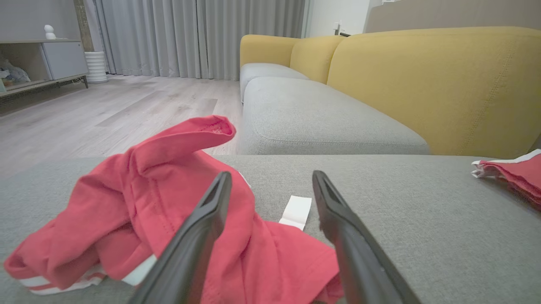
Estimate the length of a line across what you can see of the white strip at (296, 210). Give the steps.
Real size ≈ 2.4 cm
Endpoints: (285, 207), (307, 214)
Apparent size = √((307 - 285)² + (214 - 207)²) = 23 px
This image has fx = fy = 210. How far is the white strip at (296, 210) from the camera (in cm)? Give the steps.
Distance = focal length · real size / apparent size = 210 · 2.4 / 23 = 21.9 cm
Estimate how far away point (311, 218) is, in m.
0.219
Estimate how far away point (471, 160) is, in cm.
42.4
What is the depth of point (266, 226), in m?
0.181
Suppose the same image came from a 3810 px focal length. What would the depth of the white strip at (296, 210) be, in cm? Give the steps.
Distance = focal length · real size / apparent size = 3810 · 2.4 / 23 = 397.6 cm
